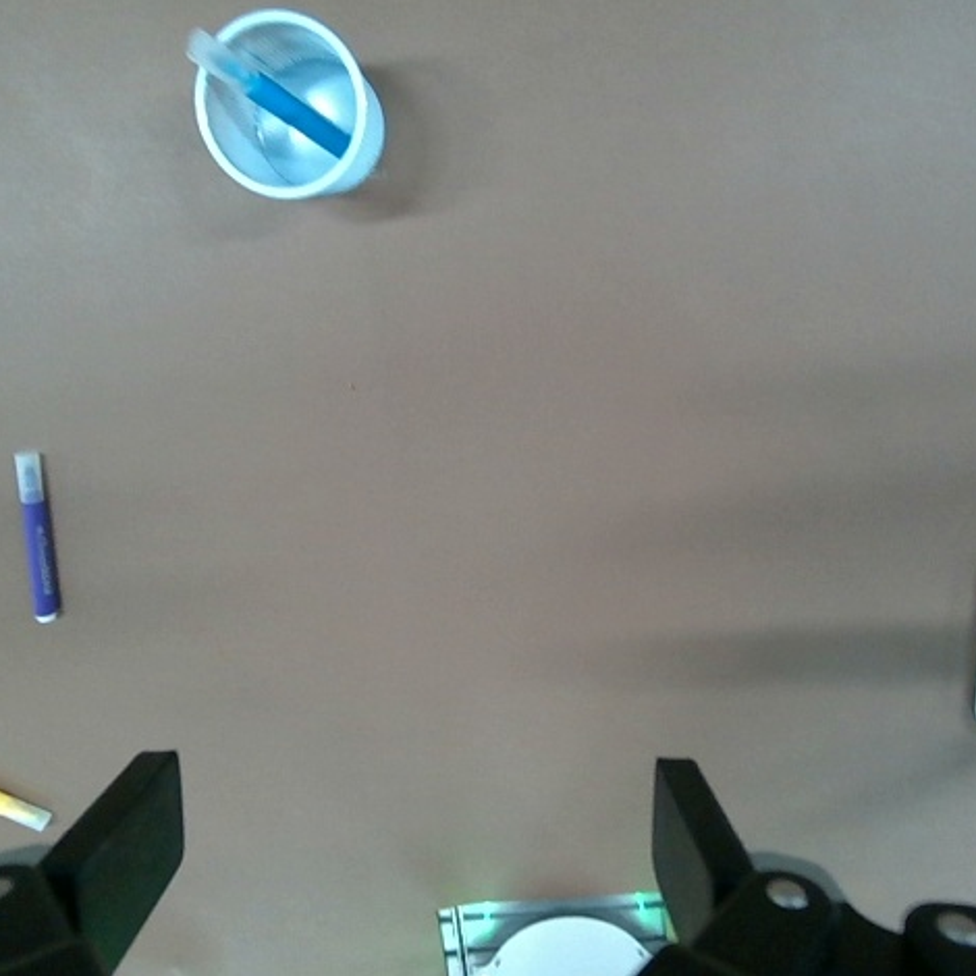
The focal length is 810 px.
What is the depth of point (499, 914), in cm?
69.0
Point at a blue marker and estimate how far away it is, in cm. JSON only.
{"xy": [46, 601], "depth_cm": 59.8}
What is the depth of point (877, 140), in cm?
49.9
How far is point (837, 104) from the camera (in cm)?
49.4
